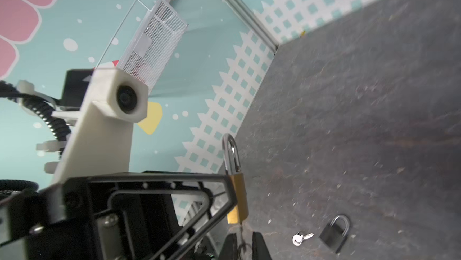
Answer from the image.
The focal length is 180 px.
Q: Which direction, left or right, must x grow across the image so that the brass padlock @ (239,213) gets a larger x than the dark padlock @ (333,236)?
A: left
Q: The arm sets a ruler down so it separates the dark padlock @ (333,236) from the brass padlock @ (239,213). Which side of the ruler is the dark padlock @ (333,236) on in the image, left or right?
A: right
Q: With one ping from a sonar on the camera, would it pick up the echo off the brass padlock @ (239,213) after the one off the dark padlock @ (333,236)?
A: no
